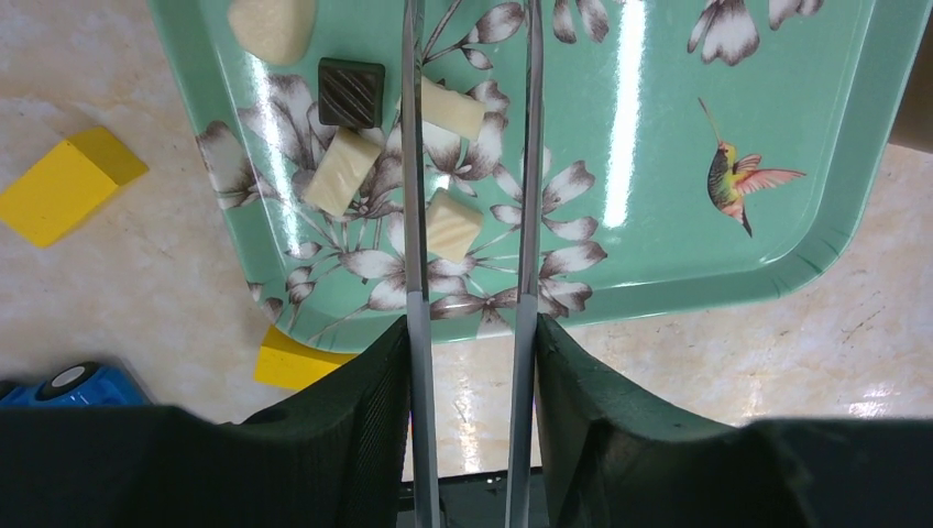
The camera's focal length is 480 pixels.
Would a sideways shift to the camera's left take the gripper away from or toward the dark ridged square?
toward
Compared with the spot now at the image centre, does the green floral tray near (682, 165) slip out of the picture earlier or later when the camera turns right?
later
Scanning the image from right to left, would you reach the dark ridged square before or after the gripper?
after
